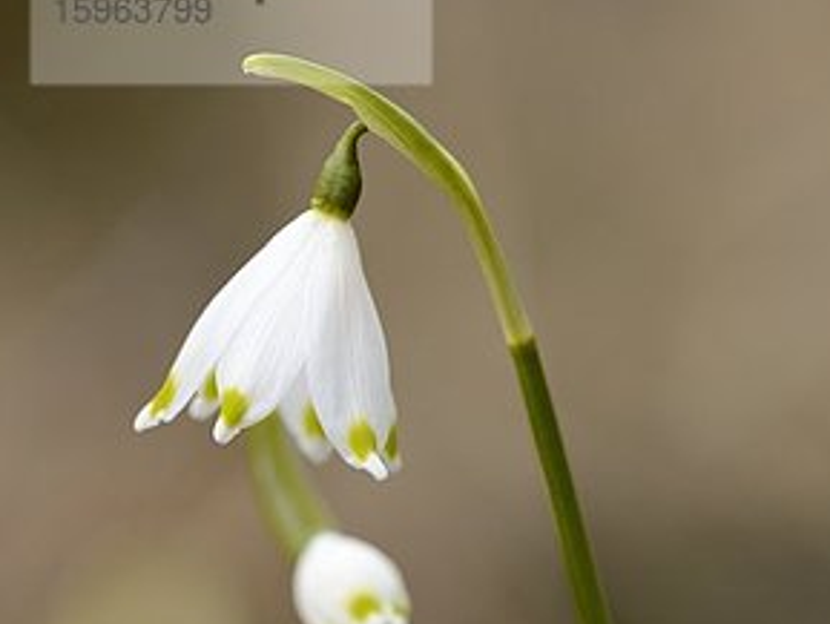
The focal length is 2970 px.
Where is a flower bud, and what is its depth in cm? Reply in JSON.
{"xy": [348, 593], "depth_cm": 26.9}
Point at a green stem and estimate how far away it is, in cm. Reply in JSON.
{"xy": [564, 513], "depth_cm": 26.1}
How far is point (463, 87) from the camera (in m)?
0.308
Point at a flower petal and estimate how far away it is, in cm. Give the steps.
Position in the image: (351, 360)
Endpoints: (331, 219), (371, 475)
Apparent size = sqrt((371 - 331)**2 + (475 - 219)**2) = 259 px
Actual size ~ 2.2 cm
Distance from the camera = focal length * actual size / apparent size = 2970 * 2.2 / 259 = 25.2 cm
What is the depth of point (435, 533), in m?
0.352
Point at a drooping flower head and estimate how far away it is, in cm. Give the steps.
Position in the image: (294, 337)
Endpoints: (228, 441), (354, 125)
Apparent size = sqrt((354 - 228)**2 + (441 - 125)**2) = 340 px
Actual size ~ 2.9 cm
Distance from the camera = focal length * actual size / apparent size = 2970 * 2.9 / 340 = 25.3 cm
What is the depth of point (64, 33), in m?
0.296
